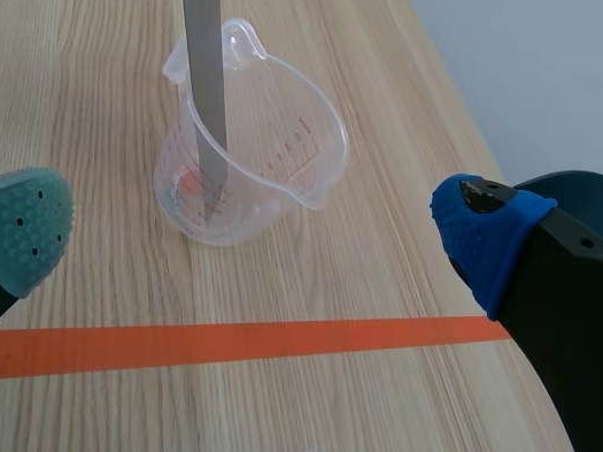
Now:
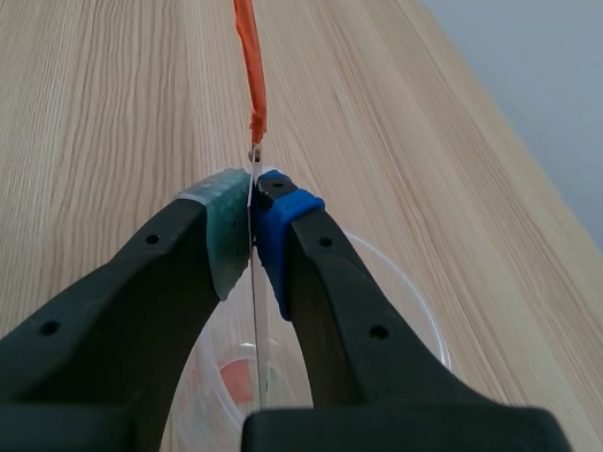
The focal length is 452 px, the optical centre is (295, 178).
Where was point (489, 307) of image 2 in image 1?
[398, 179]
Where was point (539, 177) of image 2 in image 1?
[458, 104]
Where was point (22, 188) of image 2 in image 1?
[34, 24]
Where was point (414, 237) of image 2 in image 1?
[345, 122]
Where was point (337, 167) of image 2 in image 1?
[289, 61]
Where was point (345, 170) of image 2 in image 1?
[295, 65]
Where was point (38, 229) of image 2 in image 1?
[48, 54]
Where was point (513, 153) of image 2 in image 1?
[440, 83]
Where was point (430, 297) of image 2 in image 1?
[352, 163]
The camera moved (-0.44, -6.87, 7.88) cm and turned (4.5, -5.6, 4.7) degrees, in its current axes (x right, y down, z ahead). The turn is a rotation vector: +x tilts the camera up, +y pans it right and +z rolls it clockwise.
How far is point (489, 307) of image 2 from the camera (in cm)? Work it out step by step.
In image 1: (398, 179)
Lens distortion: small
With the camera's turn undone = (398, 179) rotated by (-4.5, 5.6, -4.7) degrees = (447, 205)
Parallax in y = 205 - 307 = -102 px
Pixels from centre = 205 - 178 = 27 px
Depth = (focal length * move down - pixels from centre * move ahead) / parallax = (452 * (-6.87) - 27 * 7.88) / (-102) = (-3105.24 - 212.76) / (-102) = -3318 / (-102) = 32.5 cm
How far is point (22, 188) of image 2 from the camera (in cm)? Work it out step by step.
In image 1: (34, 24)
Lens distortion: small
With the camera's turn undone = (34, 24) rotated by (-4.5, 5.6, -4.7) degrees = (85, 88)
Parallax in y = 88 - 188 = -100 px
Pixels from centre = 88 - 178 = -90 px
Depth = (focal length * move down - pixels from centre * move ahead) / parallax = (452 * (-6.87) - (-90) * 7.88) / (-100) = (-3105.24 - (-709.2)) / (-100) = -2396.04 / (-100) = 24.0 cm
